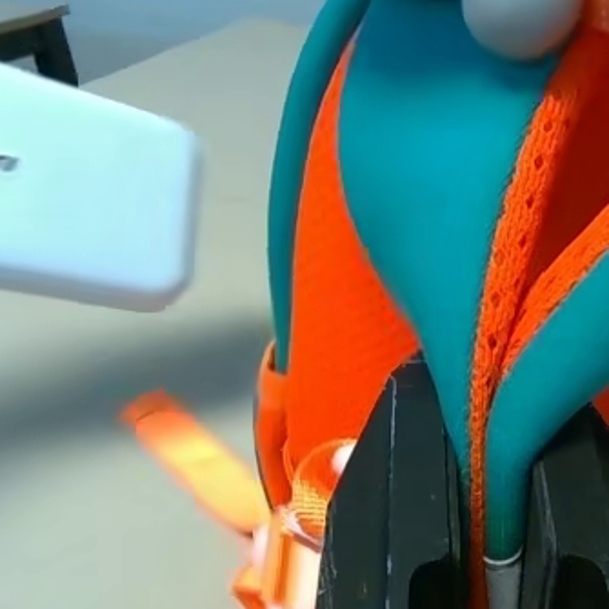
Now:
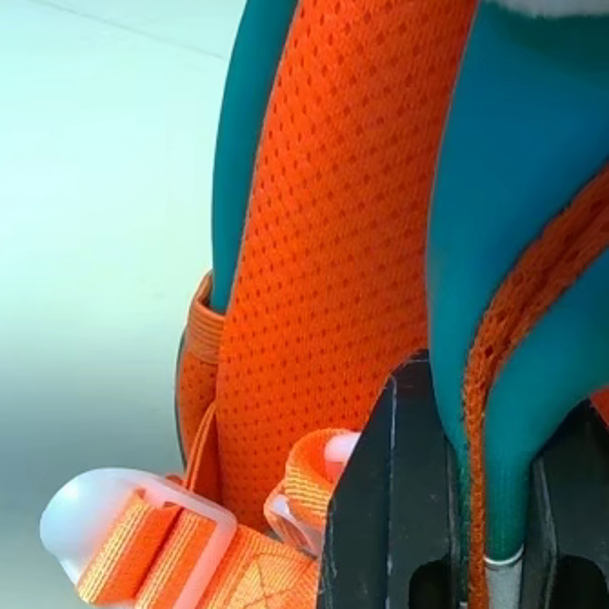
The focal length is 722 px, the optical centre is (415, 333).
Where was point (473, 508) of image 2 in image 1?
moved
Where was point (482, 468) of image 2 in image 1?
moved
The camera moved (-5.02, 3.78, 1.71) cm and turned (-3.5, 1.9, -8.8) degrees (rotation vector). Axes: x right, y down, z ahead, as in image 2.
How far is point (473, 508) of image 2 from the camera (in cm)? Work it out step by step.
Same point in image 1: it moved, so can't triangulate
Depth ~ 9.6 cm
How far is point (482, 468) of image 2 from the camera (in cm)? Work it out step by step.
Same point in image 1: it moved, so can't triangulate
Depth ~ 9.5 cm
